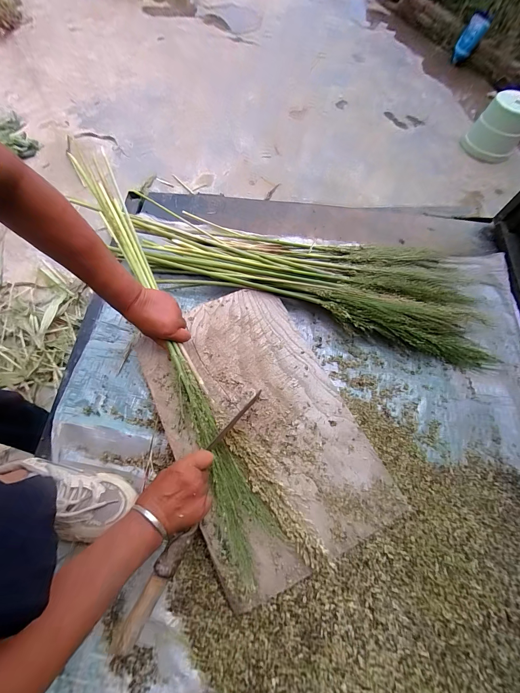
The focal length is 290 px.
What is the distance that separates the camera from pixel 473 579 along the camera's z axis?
434mm

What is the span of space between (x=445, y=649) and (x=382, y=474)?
238 millimetres

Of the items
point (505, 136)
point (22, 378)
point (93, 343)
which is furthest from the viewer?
point (505, 136)

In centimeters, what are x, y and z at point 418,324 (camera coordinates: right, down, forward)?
(30.8, -4.4, 55.6)

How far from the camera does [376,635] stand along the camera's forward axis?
39.5 cm

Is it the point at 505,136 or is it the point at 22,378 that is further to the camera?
the point at 505,136

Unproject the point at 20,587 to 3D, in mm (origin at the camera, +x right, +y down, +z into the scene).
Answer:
(-172, 173, 206)

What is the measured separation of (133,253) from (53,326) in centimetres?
84.5

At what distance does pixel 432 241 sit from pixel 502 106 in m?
1.99

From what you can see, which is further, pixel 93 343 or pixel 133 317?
pixel 93 343

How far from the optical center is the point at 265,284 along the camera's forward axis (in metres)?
0.60

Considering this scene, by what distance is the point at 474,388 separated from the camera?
591 mm

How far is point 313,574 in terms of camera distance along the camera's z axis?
1.382 feet

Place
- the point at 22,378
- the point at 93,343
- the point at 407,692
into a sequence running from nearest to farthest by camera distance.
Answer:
1. the point at 407,692
2. the point at 93,343
3. the point at 22,378

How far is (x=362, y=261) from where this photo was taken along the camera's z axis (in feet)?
2.12

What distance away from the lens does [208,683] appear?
398 millimetres

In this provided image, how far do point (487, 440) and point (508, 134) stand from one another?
2344 millimetres

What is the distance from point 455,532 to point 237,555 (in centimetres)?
35.3

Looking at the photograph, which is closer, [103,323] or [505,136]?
[103,323]

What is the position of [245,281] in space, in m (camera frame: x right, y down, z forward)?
(-0.031, -0.137, 0.600)

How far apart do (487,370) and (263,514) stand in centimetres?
54.2

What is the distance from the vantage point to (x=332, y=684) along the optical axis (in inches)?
14.77

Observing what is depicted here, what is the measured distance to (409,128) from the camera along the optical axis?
195.0 centimetres
